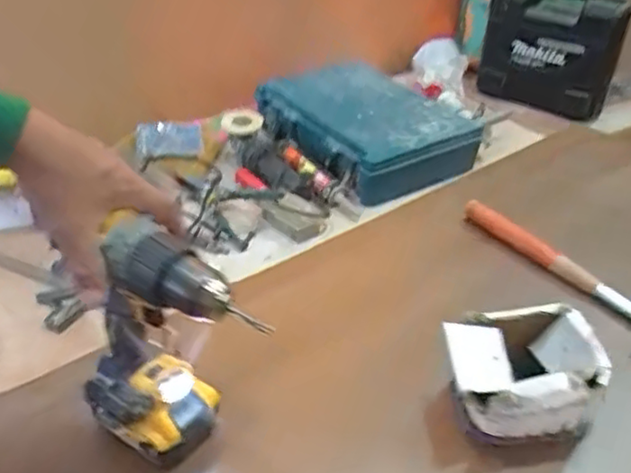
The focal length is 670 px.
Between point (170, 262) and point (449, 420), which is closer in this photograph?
point (170, 262)

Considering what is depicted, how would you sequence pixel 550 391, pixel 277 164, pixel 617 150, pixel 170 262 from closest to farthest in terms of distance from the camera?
1. pixel 170 262
2. pixel 550 391
3. pixel 617 150
4. pixel 277 164

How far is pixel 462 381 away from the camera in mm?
623

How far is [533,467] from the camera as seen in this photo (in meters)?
0.64

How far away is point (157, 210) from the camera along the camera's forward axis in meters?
0.56

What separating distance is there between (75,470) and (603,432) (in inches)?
21.65

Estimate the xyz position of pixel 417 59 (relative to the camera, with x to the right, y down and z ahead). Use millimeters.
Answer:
(300, -521, 1981)

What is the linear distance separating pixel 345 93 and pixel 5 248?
823mm

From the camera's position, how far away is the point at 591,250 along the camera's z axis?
3.666 ft

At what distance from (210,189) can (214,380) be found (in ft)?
2.58

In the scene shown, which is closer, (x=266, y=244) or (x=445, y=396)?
(x=445, y=396)

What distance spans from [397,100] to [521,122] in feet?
1.42

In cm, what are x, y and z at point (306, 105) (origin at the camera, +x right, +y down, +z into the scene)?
(-2.0, -30.0, 154.4)

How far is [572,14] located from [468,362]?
1222mm

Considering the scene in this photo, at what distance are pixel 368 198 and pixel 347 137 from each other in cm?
14.6

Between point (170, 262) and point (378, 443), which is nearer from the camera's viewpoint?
point (170, 262)

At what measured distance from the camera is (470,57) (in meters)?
1.88

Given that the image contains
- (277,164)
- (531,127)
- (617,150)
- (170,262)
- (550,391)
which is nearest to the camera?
(170,262)

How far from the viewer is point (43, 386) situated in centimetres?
67.9

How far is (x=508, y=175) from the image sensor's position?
45.18 inches

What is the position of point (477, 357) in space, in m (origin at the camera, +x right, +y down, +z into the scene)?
(0.155, 0.116, 0.642)

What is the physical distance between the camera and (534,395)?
0.61 metres

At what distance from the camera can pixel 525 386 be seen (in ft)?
2.02
